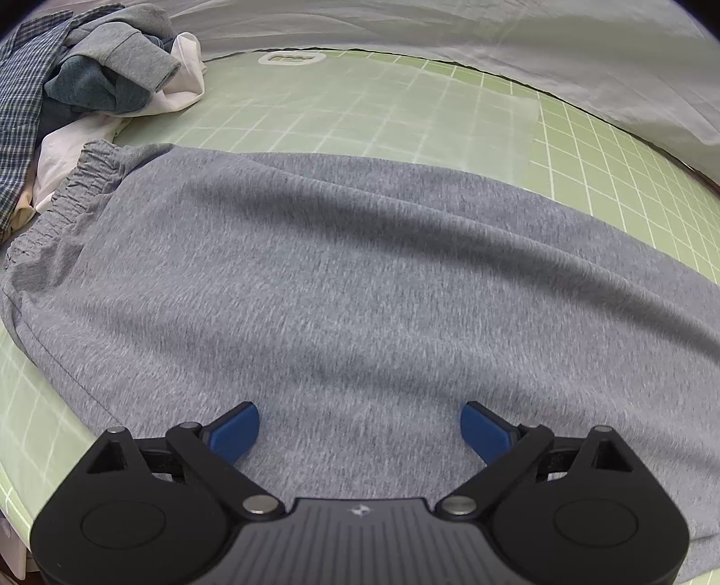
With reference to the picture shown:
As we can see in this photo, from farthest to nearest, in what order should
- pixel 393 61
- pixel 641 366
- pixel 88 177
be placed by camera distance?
pixel 393 61 > pixel 88 177 > pixel 641 366

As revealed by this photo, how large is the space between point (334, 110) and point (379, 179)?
0.13m

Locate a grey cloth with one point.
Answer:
(495, 45)

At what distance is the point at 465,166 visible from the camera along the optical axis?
23.7 centimetres

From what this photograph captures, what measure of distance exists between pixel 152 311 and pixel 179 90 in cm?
32.7

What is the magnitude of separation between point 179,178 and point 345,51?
12.92 inches

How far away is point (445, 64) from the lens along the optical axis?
1.120ft

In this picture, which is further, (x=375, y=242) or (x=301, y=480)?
(x=375, y=242)

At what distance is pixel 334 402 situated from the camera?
15.2 cm

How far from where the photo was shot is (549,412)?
14.4 centimetres

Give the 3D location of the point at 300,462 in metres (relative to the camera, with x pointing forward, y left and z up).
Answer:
(0.143, 0.027, -0.061)

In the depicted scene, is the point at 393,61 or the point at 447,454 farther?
the point at 393,61

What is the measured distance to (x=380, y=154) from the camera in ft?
0.79

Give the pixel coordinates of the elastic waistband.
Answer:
(67, 198)

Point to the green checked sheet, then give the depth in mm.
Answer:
(360, 108), 275 mm

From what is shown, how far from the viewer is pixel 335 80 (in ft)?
1.00

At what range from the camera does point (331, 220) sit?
0.616ft

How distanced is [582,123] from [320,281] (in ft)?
1.32

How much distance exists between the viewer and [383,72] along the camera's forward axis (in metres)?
0.32

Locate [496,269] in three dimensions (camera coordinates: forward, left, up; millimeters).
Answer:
(181, -79, 34)
